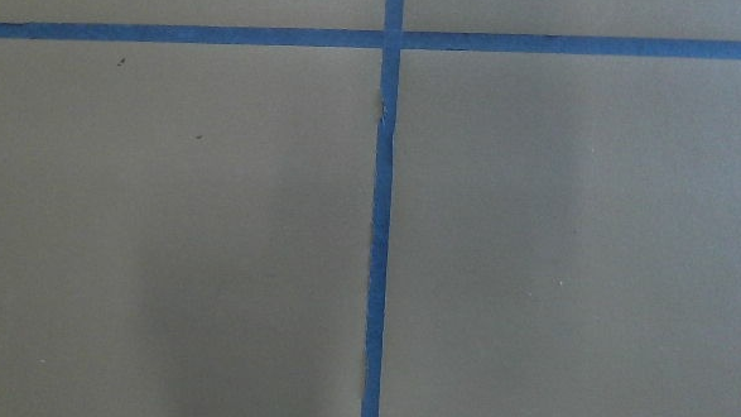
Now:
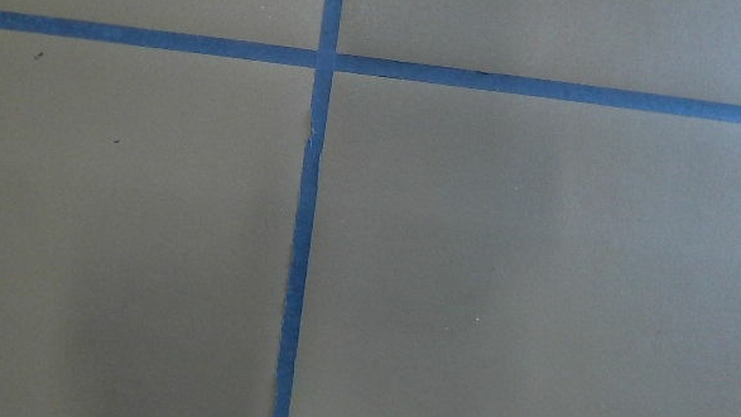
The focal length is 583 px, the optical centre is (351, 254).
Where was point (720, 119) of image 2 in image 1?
out of view
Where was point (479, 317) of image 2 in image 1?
[562, 281]
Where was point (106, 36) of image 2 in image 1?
[182, 36]
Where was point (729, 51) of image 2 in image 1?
out of view
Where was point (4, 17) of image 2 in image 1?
[87, 28]
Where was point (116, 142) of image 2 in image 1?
[199, 137]
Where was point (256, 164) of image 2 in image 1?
[332, 147]
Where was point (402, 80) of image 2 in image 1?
[469, 51]
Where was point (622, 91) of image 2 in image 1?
[698, 41]
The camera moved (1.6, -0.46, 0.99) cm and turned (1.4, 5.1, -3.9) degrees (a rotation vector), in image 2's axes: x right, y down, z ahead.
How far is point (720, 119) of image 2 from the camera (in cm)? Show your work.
Match in image 1: out of view, so can't triangulate
Depth: about 33.2 cm
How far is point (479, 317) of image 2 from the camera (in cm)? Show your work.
Match in image 1: (562, 281)
Lens distortion: small
Corrected for the turn = (562, 281) rotated by (-1.4, -5.1, 3.9) degrees = (503, 307)
Shift in x = 503 - 479 = 24 px
Pixels from centre = 503 - 351 = 152 px
Depth = (focal length * move right - pixels from centre * move ahead) / shift = (583 * 1.6 - 152 * 0.99) / 24 = (932.8 - 150.48) / 24 = 782.32 / 24 = 32.6 cm
